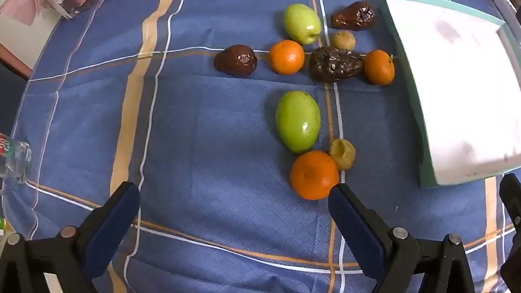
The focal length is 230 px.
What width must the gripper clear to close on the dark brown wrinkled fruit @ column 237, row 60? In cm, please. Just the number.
3.1
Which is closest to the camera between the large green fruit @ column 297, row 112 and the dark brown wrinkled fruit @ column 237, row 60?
large green fruit
